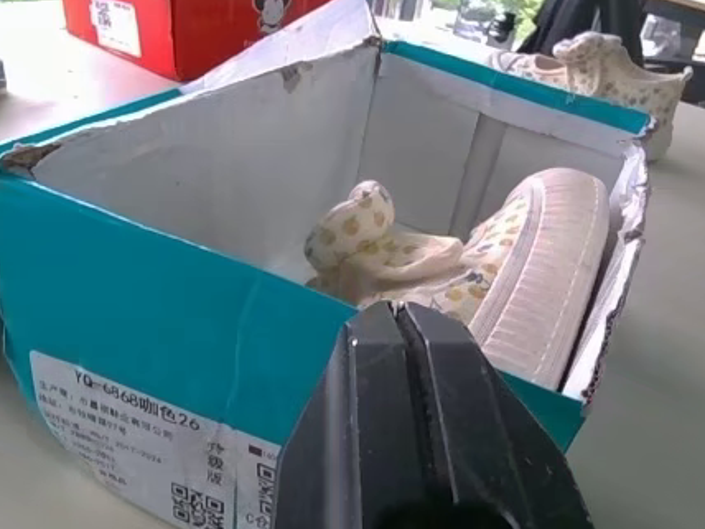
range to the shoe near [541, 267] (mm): 183
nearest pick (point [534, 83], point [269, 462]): point [269, 462]
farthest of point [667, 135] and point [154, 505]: point [667, 135]
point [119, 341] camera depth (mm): 144
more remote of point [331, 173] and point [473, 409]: point [331, 173]
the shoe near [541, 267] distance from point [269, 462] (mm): 92
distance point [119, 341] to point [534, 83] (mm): 217
